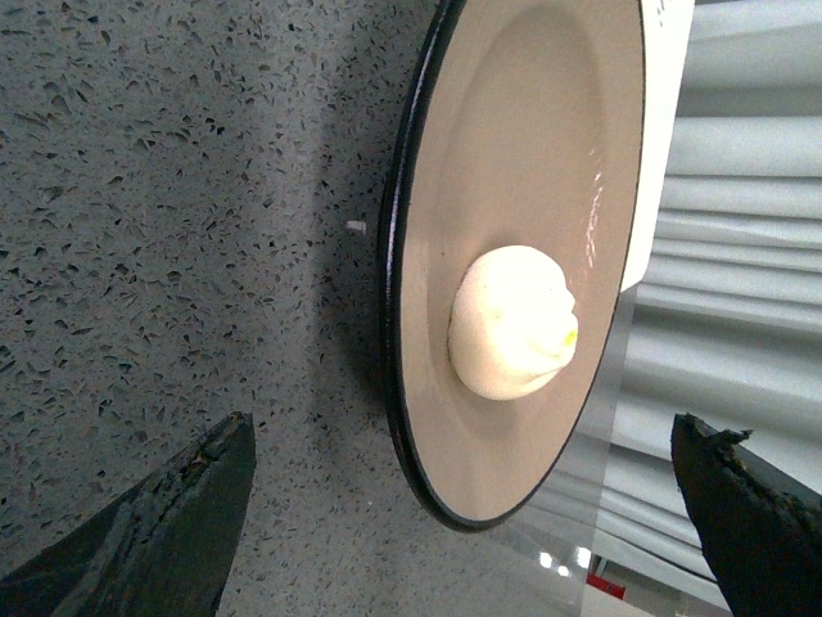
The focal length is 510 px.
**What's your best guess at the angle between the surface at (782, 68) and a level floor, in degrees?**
87

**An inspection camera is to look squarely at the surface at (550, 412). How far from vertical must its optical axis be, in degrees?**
26

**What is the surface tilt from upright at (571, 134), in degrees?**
69

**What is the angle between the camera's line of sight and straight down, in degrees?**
57

